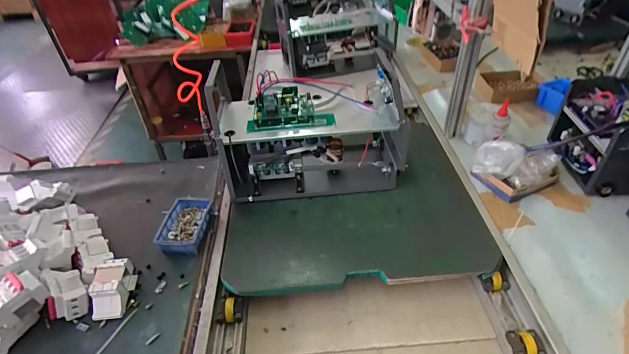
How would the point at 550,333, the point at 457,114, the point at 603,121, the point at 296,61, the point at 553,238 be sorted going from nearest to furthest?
the point at 550,333 → the point at 553,238 → the point at 603,121 → the point at 457,114 → the point at 296,61

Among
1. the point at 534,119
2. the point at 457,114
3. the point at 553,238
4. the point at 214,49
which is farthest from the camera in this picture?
the point at 214,49

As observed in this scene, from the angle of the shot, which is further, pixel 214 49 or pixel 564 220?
pixel 214 49

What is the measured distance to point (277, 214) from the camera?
3.038ft

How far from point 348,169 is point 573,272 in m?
0.53

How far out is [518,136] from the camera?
120.7 centimetres

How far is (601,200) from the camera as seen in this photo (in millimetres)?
912

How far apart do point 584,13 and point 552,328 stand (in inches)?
69.41

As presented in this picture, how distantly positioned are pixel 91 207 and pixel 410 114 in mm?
1039

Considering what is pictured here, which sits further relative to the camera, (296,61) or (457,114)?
(296,61)

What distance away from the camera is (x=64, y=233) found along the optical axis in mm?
800

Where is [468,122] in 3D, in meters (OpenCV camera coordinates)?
(0.450, -0.158, 1.094)

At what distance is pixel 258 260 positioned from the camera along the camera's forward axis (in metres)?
0.82

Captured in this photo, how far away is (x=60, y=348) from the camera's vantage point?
684 millimetres

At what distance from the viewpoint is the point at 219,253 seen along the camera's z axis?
83.3cm

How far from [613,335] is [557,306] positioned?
0.09 metres

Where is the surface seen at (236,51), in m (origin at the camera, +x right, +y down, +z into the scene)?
(-0.358, -0.576, 1.726)

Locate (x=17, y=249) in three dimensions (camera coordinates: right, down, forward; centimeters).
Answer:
(-58.2, 14.3, 73.7)

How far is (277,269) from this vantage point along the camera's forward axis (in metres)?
0.80

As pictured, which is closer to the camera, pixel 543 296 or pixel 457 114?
pixel 543 296

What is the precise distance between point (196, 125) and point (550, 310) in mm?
1795

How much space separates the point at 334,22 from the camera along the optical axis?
1485 mm

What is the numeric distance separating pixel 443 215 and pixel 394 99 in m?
0.29
